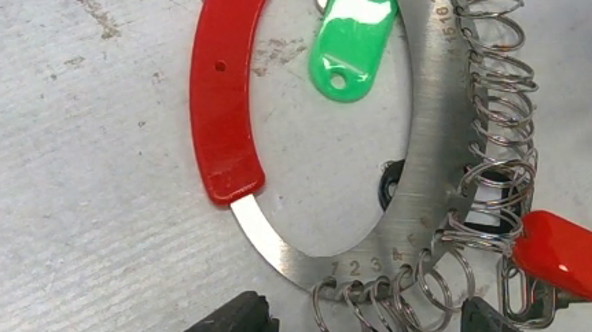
The straight-line distance between the gripper tips and the green key at (360, 4) is 103 mm.
Depth-wise, along the approach, the red key at (563, 254) lies in front of the fingers by 38 mm.
